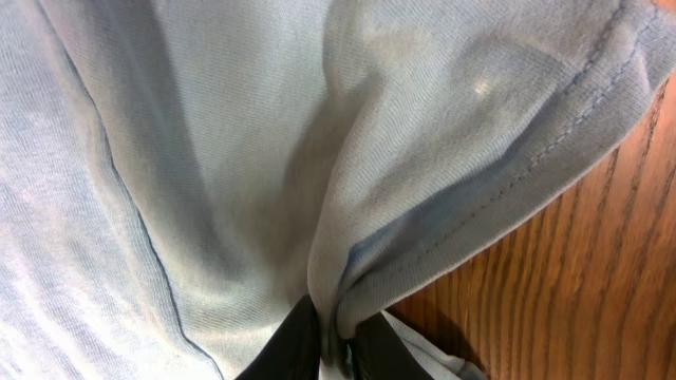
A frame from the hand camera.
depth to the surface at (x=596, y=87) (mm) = 86
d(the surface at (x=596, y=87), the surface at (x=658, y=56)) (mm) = 14
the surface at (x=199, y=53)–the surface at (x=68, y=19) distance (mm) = 32
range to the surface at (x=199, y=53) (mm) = 88
